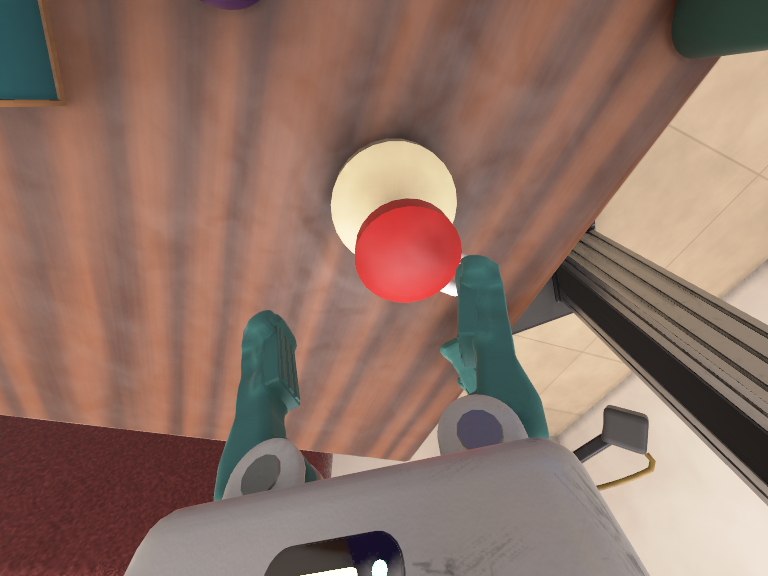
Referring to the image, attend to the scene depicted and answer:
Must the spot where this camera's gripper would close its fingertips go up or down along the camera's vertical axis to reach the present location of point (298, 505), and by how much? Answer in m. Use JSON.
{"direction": "down", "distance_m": 0.027}

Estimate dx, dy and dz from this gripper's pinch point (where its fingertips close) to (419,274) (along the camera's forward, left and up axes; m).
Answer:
(0.014, -0.023, 0.013)

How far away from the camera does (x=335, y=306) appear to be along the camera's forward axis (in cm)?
27.0

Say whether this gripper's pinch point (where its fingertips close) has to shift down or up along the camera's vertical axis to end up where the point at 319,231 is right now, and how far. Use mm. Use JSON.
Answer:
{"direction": "up", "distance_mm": 52}

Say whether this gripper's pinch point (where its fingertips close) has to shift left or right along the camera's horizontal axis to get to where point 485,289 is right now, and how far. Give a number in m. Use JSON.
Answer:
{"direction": "right", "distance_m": 0.041}

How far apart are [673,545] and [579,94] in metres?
1.989

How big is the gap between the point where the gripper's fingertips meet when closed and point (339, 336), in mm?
178

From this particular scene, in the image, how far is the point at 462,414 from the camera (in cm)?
6.3

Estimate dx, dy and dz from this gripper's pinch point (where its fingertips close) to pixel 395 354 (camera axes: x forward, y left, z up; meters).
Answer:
(0.188, -0.018, -0.066)

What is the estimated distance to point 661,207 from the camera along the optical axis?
1032 mm

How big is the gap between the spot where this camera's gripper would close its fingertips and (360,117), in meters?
0.136

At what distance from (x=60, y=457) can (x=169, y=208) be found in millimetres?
1043

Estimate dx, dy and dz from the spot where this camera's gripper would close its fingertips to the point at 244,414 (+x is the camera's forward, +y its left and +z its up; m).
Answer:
(-0.040, 0.035, -0.031)

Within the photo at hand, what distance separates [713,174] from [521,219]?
130.8 cm

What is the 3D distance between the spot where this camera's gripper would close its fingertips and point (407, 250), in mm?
30

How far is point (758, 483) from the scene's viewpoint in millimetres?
442

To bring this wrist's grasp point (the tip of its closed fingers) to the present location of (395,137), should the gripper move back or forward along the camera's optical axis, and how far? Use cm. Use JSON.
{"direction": "forward", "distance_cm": 7.2}

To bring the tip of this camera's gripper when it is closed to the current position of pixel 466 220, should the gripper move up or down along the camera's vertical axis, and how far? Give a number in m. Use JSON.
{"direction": "up", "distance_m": 0.061}

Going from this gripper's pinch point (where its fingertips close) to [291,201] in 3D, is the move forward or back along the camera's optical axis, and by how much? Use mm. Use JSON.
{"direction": "forward", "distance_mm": 91}

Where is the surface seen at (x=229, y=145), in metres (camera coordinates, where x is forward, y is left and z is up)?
(0.191, 0.104, 0.096)
